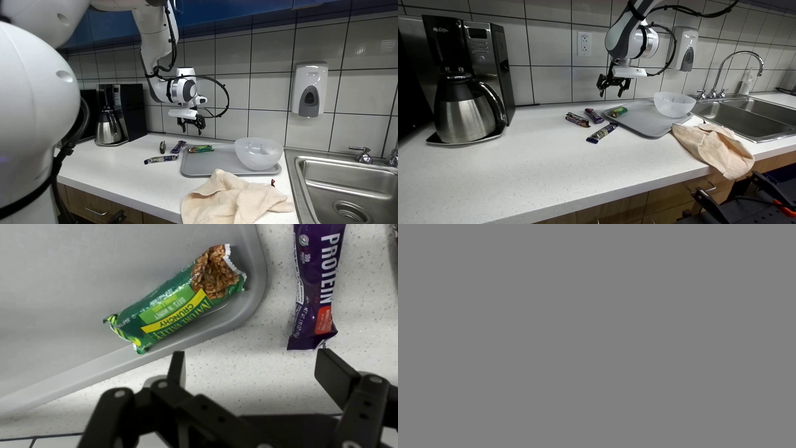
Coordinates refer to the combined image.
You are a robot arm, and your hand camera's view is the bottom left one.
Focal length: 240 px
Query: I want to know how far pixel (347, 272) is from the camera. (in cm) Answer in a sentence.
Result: In camera coordinates, pixel (347, 272) has a depth of 22.8 centimetres.
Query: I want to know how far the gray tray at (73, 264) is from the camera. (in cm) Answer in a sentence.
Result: In camera coordinates, the gray tray at (73, 264) has a depth of 20.6 centimetres.
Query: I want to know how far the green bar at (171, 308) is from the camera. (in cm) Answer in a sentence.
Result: In camera coordinates, the green bar at (171, 308) has a depth of 20.8 centimetres.
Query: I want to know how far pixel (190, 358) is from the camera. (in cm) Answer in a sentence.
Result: In camera coordinates, pixel (190, 358) has a depth of 27.9 centimetres.
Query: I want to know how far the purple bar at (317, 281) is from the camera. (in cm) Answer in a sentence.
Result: In camera coordinates, the purple bar at (317, 281) has a depth of 19.8 centimetres.
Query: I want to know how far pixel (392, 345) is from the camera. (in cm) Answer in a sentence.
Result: In camera coordinates, pixel (392, 345) has a depth of 28.5 centimetres.
